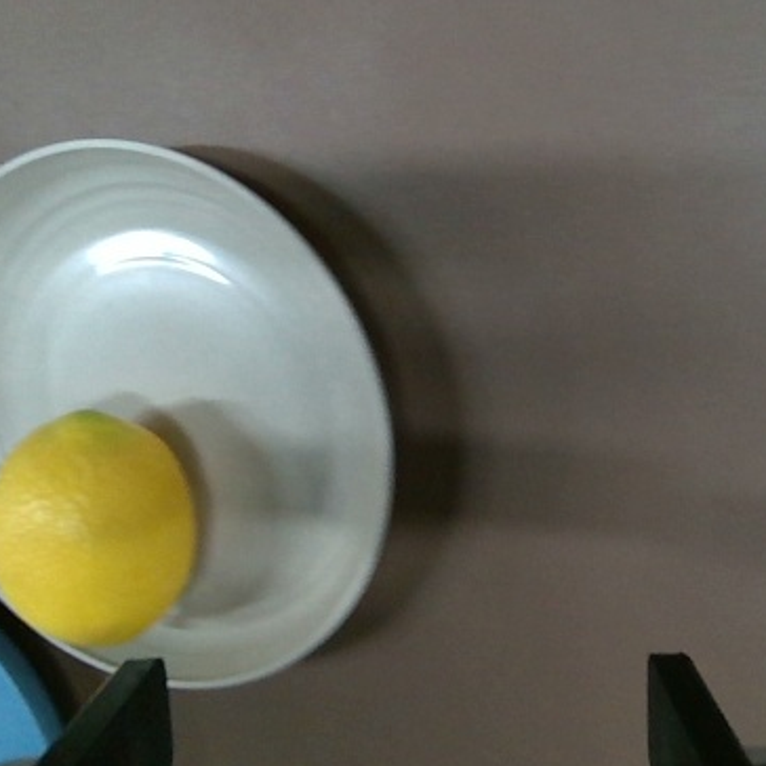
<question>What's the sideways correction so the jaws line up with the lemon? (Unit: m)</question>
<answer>0.107m to the left</answer>
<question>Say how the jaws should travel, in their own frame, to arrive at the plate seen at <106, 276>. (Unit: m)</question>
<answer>0.118m to the left; 0.078m up; 0.142m forward</answer>
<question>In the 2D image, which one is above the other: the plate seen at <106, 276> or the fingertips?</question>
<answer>the plate seen at <106, 276></answer>
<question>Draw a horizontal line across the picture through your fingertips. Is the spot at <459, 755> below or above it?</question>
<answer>below</answer>
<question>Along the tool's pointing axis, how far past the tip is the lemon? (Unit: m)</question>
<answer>0.096m</answer>
